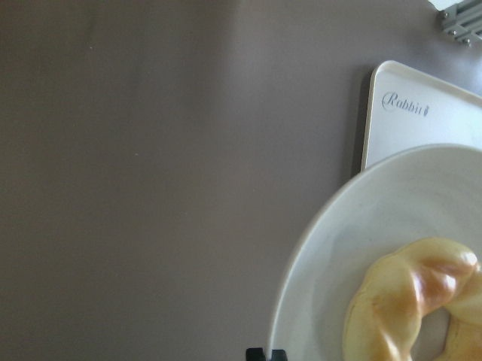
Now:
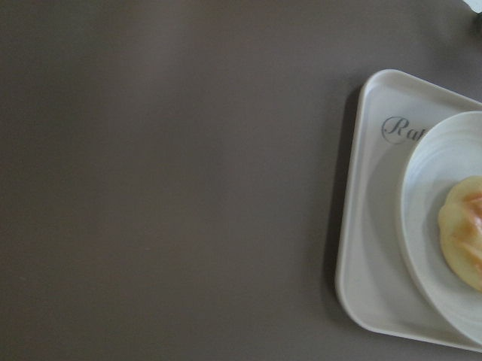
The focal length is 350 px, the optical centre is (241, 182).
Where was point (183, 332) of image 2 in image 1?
[251, 217]
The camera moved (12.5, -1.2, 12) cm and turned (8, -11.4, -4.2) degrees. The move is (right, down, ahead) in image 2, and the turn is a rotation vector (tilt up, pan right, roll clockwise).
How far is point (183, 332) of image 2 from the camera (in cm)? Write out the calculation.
In image 1: (251, 217)
Lens distortion: small
Without the rotation = (251, 217) rotated by (-8, 11.4, 4.2) degrees = (319, 272)
Parallax in x = 319 - 183 = 136 px
Pixels from centre = 319 - 241 = 78 px
Depth = (focal length · move right - pixels from centre · move ahead) / parallax = (350 · 12.5 - 78 · 12) / 136 = (4375 - 936) / 136 = 3439 / 136 = 25.3 cm
